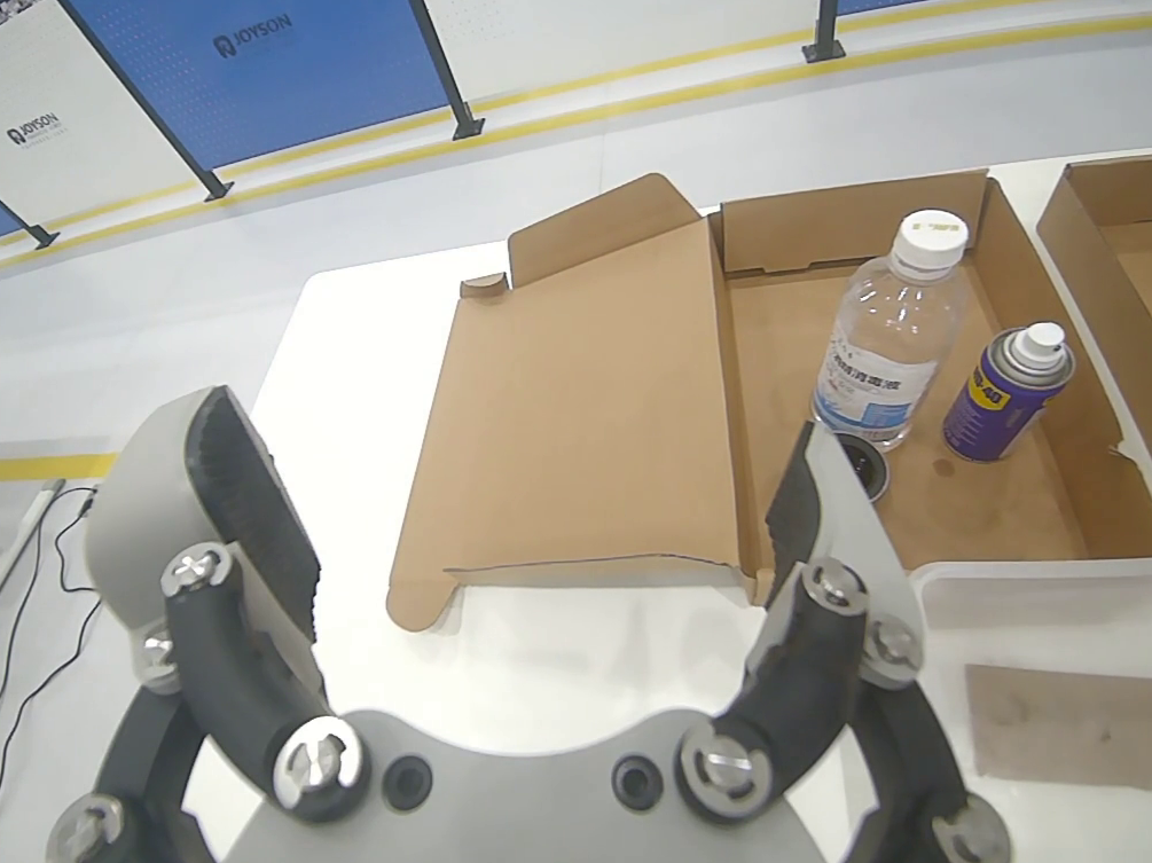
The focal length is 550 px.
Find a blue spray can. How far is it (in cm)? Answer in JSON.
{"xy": [1004, 393], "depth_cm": 30.4}
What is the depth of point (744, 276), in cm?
50.6
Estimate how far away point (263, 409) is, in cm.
59.9
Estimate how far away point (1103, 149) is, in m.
1.42
